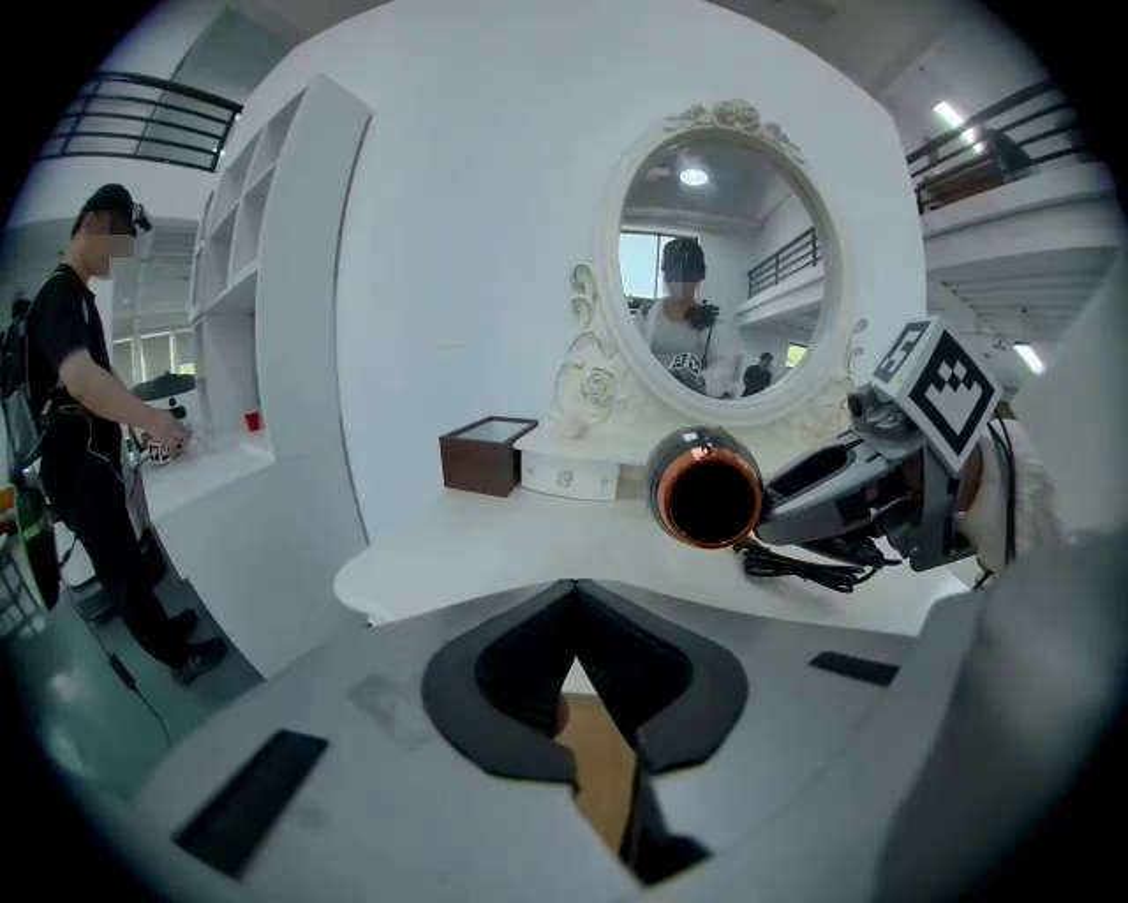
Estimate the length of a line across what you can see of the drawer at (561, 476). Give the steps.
Actual span ≈ 16.7 cm
Opposite edges: (522, 471), (618, 484)
Apparent span = √((618 - 522)² + (484 - 471)²) = 97 px
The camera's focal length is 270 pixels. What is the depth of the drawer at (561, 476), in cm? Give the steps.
Distance = focal length · actual span / apparent span = 270 · 16.7 / 97 = 46.5 cm
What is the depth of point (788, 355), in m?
0.441
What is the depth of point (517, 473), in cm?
47.5
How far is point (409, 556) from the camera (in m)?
0.286
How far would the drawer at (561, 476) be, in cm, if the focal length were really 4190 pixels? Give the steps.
Distance = focal length · actual span / apparent span = 4190 · 16.7 / 97 = 721.4 cm
